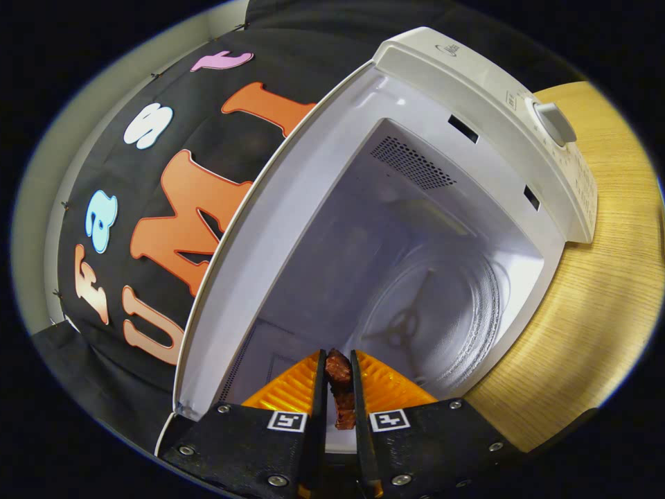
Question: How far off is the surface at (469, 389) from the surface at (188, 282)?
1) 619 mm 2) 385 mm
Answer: 1

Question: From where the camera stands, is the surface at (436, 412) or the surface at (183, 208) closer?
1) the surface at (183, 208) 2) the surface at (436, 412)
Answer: 2

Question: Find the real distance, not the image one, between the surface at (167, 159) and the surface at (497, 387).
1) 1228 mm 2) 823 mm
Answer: 2

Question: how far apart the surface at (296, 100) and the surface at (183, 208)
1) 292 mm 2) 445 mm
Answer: 2

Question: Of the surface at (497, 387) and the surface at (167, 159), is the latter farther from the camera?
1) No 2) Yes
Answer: 2

